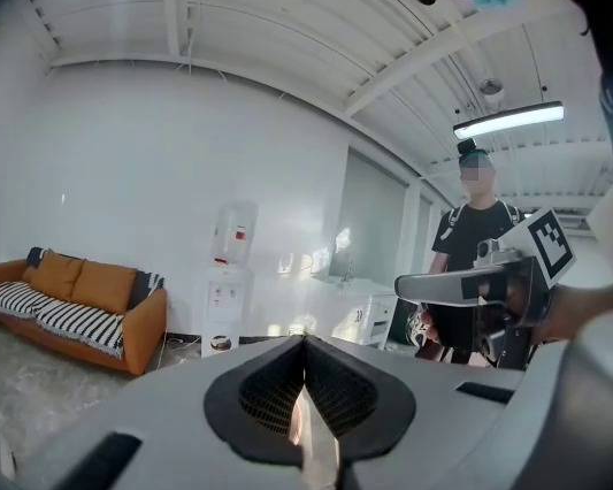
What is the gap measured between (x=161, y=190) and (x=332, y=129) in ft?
6.55

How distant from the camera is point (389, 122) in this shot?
1899 mm

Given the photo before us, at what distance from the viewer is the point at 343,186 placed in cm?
205.0

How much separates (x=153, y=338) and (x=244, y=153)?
176.8 centimetres

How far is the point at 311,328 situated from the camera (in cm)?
172.7

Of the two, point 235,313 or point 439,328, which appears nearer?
point 439,328

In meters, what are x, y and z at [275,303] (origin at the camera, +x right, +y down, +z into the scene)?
(-0.321, 0.603, 1.728)

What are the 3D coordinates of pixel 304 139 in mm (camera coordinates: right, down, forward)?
(-21, -1180, 1785)

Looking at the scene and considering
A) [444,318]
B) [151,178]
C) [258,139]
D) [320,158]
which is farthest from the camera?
[320,158]

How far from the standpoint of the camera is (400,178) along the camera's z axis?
2771 millimetres

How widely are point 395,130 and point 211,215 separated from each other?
8.298ft

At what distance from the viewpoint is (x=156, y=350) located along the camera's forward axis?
3.435ft

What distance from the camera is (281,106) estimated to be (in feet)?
5.37

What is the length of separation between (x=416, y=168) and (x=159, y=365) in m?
4.06

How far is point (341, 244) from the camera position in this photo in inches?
86.08

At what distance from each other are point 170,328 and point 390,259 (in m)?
3.09

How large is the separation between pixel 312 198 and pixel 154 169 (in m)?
1.56

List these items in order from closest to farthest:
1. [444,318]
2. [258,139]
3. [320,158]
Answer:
[444,318]
[258,139]
[320,158]

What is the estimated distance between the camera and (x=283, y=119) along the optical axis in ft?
5.45

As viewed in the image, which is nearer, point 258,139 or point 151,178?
point 151,178

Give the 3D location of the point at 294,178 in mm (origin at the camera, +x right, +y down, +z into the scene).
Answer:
(-118, -695, 1759)

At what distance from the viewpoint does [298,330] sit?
1.84 metres

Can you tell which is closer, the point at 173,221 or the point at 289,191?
the point at 173,221
